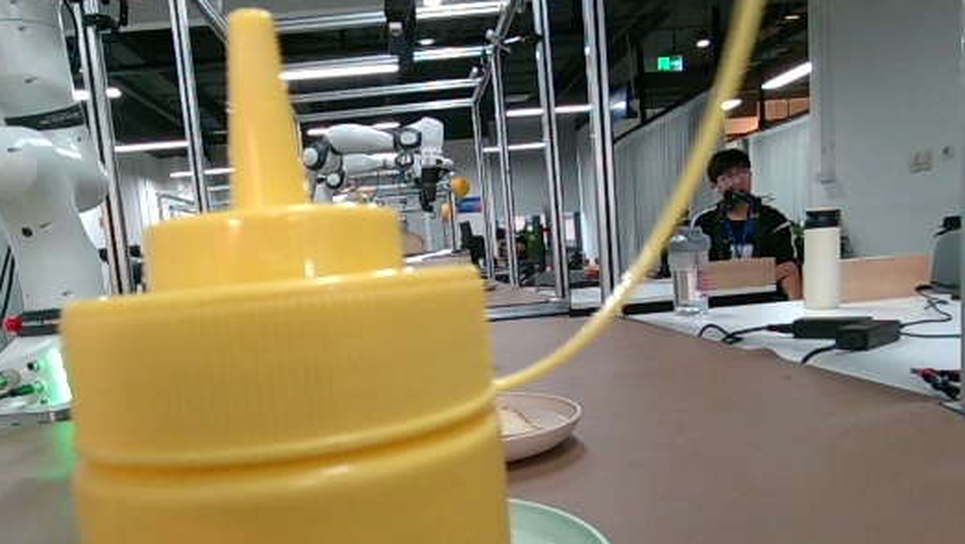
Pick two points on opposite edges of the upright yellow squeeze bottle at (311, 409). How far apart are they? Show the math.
Actual span ~ 5.0 cm
Edges: (74, 430), (494, 393)
Span in pixels = sqrt((494 - 74)**2 + (430 - 393)**2) = 422 px
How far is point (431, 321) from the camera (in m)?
0.081
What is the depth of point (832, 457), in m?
0.519
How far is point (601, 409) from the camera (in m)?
0.743
